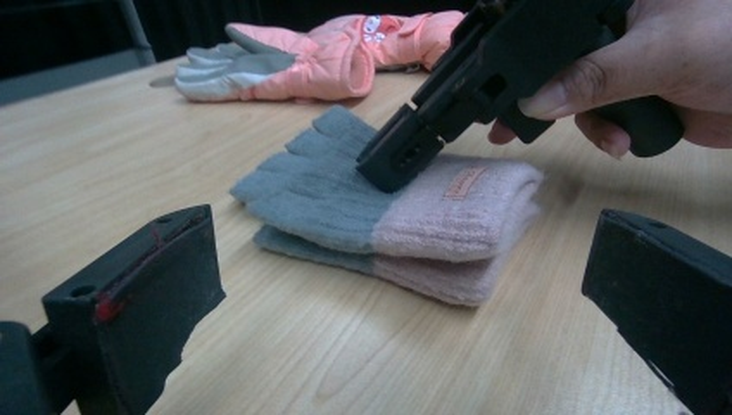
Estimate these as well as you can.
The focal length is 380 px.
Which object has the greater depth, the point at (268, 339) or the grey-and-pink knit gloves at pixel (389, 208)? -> The grey-and-pink knit gloves at pixel (389, 208).
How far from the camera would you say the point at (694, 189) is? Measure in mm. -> 219 mm.
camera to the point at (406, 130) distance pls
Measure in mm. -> 172 mm.
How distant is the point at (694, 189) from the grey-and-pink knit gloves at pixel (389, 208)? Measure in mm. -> 189 mm.
